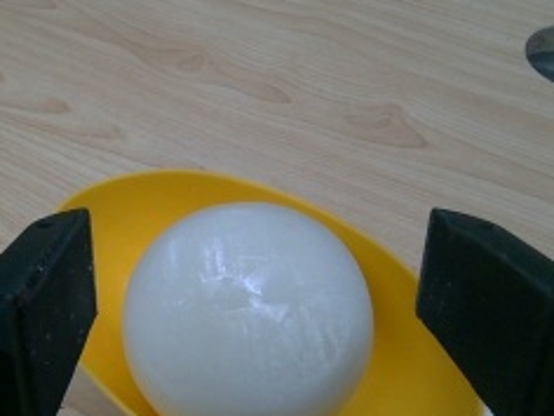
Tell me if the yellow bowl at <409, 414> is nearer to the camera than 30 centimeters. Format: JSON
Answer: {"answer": true}
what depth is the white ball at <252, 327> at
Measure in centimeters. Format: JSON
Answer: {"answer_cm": 12.1}
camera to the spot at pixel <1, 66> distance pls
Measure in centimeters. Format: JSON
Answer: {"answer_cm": 27.1}
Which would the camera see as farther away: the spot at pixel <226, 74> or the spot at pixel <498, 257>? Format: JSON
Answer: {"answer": "spot at pixel <226, 74>"}
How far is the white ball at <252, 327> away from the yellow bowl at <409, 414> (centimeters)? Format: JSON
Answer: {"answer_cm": 4.8}
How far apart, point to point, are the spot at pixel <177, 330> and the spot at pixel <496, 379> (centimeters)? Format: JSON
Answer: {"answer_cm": 6.9}
